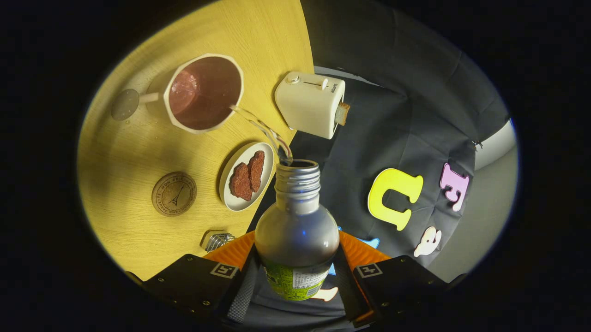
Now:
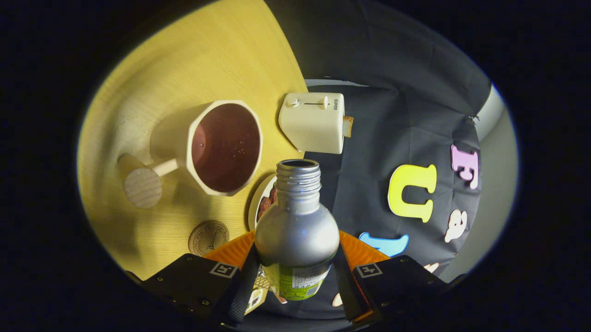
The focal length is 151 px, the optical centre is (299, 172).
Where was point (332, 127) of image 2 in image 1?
[325, 109]
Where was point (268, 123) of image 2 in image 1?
[264, 94]
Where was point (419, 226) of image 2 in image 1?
[393, 233]
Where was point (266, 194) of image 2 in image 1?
[244, 161]
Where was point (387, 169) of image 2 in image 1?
[374, 168]
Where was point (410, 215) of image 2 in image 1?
[386, 219]
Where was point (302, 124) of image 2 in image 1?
[296, 101]
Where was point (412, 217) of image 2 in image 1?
[387, 222]
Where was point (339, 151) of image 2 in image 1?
[328, 136]
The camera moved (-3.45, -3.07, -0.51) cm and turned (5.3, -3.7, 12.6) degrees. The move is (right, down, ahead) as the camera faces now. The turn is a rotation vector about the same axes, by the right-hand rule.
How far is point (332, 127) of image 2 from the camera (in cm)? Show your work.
Match in image 1: (325, 109)
Lens distortion: too large to triangulate
Estimated depth: about 36.5 cm
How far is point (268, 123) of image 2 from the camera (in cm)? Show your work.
Match in image 1: (264, 94)
Lens distortion: too large to triangulate
Estimated depth: about 37.2 cm
